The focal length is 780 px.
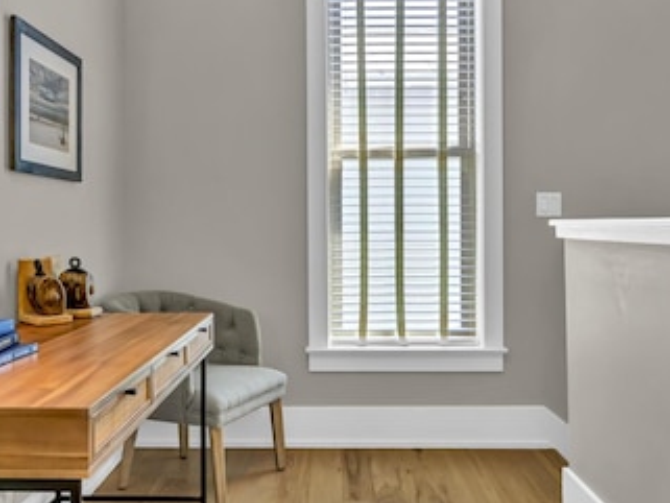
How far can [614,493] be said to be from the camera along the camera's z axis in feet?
7.93

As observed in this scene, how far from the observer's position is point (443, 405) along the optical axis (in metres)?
3.75

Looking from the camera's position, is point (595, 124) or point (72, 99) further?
point (595, 124)

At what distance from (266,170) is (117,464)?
58.2 inches

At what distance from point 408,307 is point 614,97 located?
1402mm

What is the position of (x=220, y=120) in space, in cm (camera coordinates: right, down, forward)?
(-55, -63, 369)

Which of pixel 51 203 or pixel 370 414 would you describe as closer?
pixel 51 203

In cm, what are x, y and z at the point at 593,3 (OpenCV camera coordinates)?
(123, -118, 370)

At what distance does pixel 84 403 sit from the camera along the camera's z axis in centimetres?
130

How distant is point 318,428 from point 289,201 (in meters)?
1.09

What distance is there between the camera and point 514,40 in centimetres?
370

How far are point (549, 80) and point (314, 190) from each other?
1.24 metres

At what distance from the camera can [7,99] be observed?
2.35m

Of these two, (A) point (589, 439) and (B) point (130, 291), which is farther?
(B) point (130, 291)

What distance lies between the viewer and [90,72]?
3.18 meters

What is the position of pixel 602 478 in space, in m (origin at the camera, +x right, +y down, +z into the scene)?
(0.84, 0.71, 2.51)

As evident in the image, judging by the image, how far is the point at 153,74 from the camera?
12.1 ft

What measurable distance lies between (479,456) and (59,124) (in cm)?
232

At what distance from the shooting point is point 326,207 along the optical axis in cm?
370

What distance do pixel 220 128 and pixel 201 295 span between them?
2.64 ft

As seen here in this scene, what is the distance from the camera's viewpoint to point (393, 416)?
3738 mm
